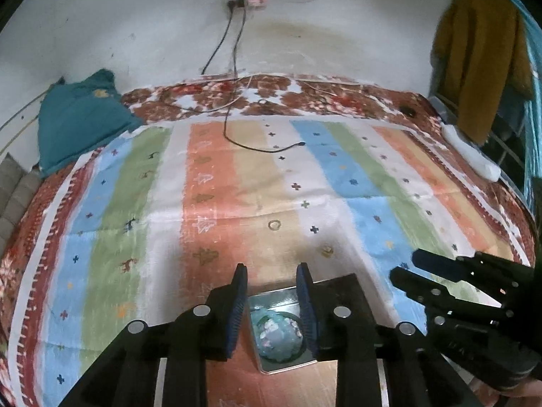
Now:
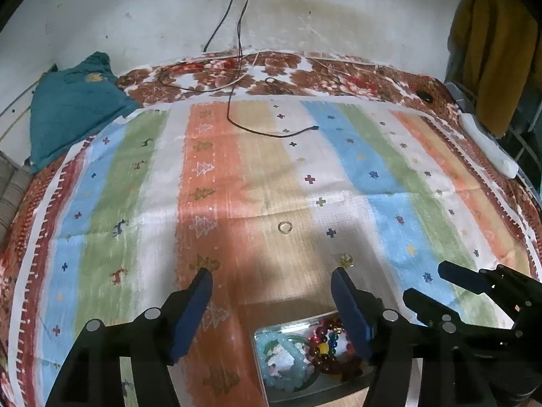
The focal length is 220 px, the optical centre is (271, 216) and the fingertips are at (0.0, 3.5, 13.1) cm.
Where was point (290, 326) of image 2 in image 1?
[279, 304]
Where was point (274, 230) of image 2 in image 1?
[265, 227]
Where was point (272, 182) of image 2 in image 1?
[263, 189]
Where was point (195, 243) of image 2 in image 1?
[197, 237]
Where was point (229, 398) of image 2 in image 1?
[225, 370]
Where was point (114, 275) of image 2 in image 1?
[124, 264]
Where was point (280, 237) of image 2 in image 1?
[270, 233]
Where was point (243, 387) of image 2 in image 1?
[238, 360]
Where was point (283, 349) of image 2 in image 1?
[273, 323]
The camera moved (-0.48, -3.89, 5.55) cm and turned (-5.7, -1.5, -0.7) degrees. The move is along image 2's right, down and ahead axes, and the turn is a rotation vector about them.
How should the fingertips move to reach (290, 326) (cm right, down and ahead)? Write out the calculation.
Match in image 1: (279, 304)
Lens distortion: too large to triangulate
Depth by eye ≈ 23.3 cm
Right of the camera ≈ 2.2 cm
Down from the camera ≈ 12.7 cm
From the fingertips = (right, down, depth) - fingertips = (2.2, 12.7, 23.3) - (0.0, 3.5, 13.1) = (2.2, 9.2, 10.2) cm
Would the fingertips close on that exact spot? no
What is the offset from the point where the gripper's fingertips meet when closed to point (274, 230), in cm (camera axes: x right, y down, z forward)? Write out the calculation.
Match in image 1: (265, 227)
Lens distortion: small
With the camera's turn undone = (265, 227) rotated by (5.7, 1.5, 0.7) degrees = (271, 205)
Parallax in y = 205 - 230 = -25 px
Pixels from centre = 205 - 216 = -11 px
Depth = (focal length * move down - pixels from centre * move ahead) / parallax = (220 * (-3.89) - (-11) * 5.55) / (-25) = (-855.8 - (-61.05)) / (-25) = -794.75 / (-25) = 31.8 cm
Right of the camera = (x - centre x) * depth / focal length = (274 - 271) * 31.8 / 220 = 0.4 cm
Down from the camera = (y - centre y) * depth / focal length = (230 - 216) * 31.8 / 220 = 2.0 cm
From the fingertips = (right, down, depth) - fingertips = (0.4, 2.0, 31.8) - (0.0, 3.5, 13.1) = (0.4, -1.5, 18.7) cm
Would the fingertips close on that exact spot? no
